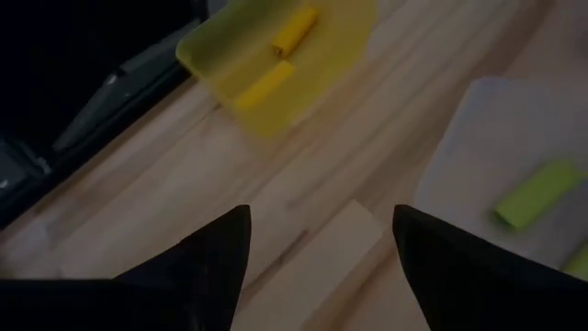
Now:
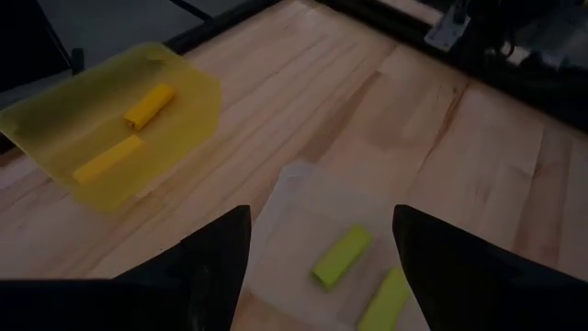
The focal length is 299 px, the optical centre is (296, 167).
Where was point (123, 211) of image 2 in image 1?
[282, 138]
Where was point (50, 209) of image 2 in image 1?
[220, 134]
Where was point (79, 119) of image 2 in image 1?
[234, 47]
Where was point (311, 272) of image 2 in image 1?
[492, 211]
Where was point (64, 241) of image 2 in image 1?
[235, 163]
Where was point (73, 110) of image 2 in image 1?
[230, 39]
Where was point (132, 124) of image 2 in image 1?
[280, 51]
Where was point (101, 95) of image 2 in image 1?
[252, 21]
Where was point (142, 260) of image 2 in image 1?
[304, 185]
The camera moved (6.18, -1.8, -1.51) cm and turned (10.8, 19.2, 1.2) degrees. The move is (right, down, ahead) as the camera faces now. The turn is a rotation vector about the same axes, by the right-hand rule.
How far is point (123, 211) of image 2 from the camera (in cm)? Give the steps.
In image 1: (282, 138)
Lens distortion: small
Without the rotation = (282, 138) rotated by (-10.8, -19.2, -1.2) degrees = (176, 196)
Shift in x = 176 − 123 = 53 px
Pixels from centre = 176 − 296 = -120 px
Depth = (focal length × move right − pixels from centre × move ahead) / shift = (299 × 6.18 − (-120) × (-1.51)) / 53 = (1847.82 − 181.2) / 53 = 1666.62 / 53 = 31.4 cm
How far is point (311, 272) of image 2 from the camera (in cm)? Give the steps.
In image 1: (492, 211)
Lens distortion: small
Without the rotation = (492, 211) rotated by (-10.8, -19.2, -1.2) degrees = (377, 258)
Shift in x = 377 − 311 = 66 px
Pixels from centre = 377 − 296 = 81 px
Depth = (focal length × move right − pixels from centre × move ahead) / shift = (299 × 6.18 − 81 × (-1.51)) / 66 = (1847.82 − (-122.31)) / 66 = 1970.13 / 66 = 29.9 cm
